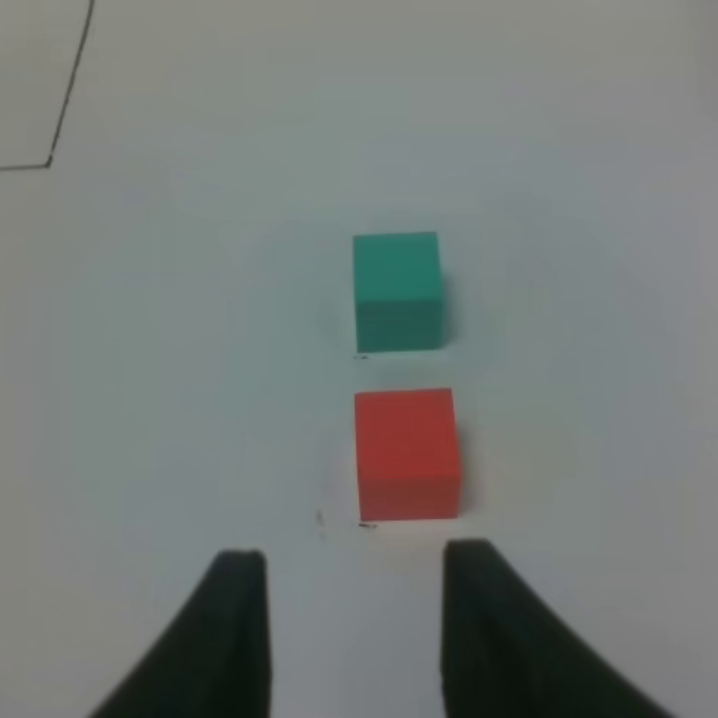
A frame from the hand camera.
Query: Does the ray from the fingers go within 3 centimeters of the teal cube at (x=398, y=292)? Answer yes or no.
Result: no
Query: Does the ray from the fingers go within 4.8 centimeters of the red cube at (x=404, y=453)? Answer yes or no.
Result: no
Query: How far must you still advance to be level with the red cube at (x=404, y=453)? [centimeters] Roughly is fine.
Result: about 21 centimeters
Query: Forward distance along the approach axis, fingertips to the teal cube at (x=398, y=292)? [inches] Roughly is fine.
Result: about 11 inches
